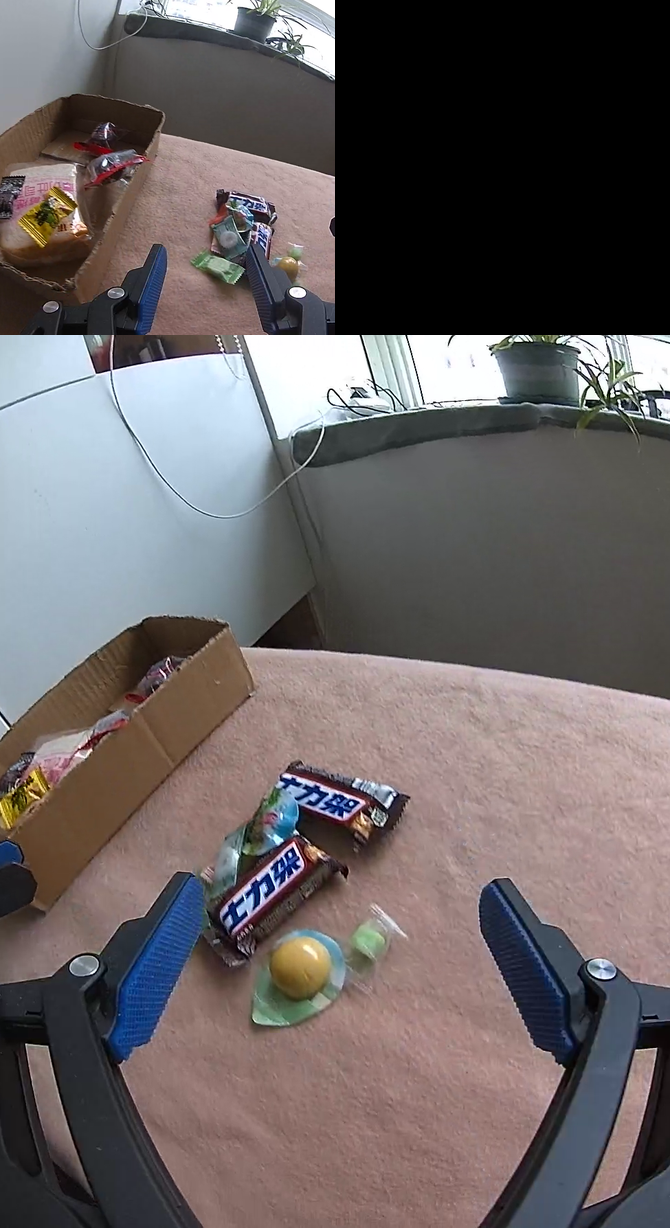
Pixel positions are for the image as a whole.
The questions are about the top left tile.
The green wrapped candy at pixel (217, 266) vs the yellow packet at pixel (47, 216), which is nearer the lens?
The yellow packet.
The point at (184, 93) vs the bagged bread slice at pixel (64, 175), which is nearer the lens?
The bagged bread slice at pixel (64, 175).
The pink blanket at pixel (322, 205) vs the potted plant at pixel (253, 22), which is nearer the lens?
The pink blanket.
The point at (183, 212) vs the point at (47, 145), which is nearer the lens?
The point at (183, 212).
The point at (196, 211) vs the point at (310, 36), which is nearer the lens?
The point at (196, 211).
The point at (285, 78) vs the point at (316, 132), which is nearer the lens?
The point at (285, 78).
